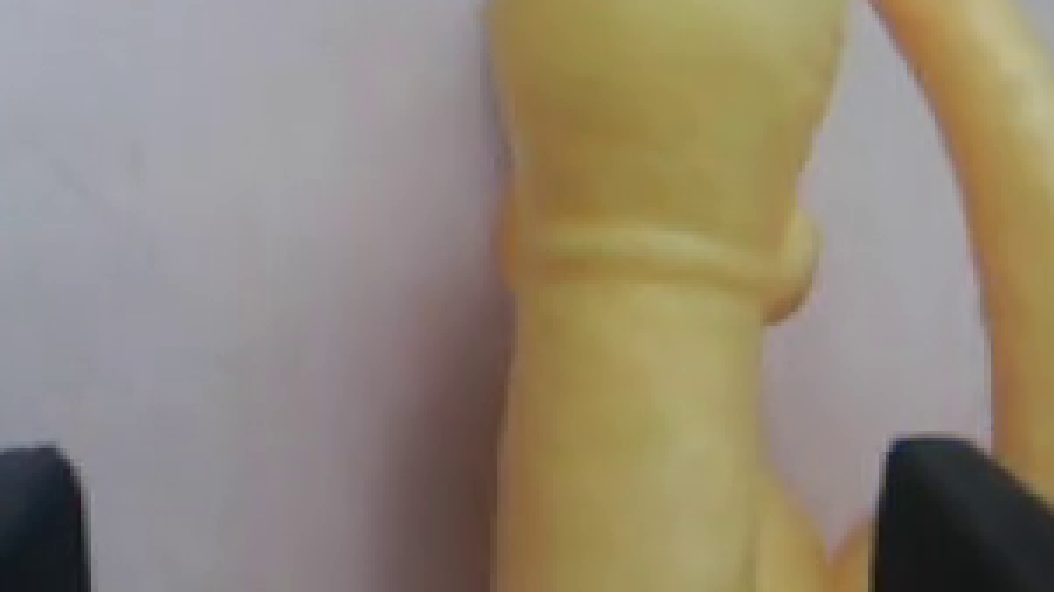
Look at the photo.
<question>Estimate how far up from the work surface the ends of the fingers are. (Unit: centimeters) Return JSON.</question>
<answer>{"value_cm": 9.8}</answer>
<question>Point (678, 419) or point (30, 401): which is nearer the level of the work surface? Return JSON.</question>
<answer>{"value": "point (30, 401)"}</answer>
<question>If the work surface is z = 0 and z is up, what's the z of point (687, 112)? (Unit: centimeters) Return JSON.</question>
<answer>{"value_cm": 7.8}</answer>
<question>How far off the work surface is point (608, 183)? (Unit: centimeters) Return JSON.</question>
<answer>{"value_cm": 7.1}</answer>
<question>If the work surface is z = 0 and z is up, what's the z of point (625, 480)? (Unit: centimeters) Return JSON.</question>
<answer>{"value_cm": 6.8}</answer>
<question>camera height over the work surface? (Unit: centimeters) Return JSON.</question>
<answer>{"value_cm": 21.2}</answer>
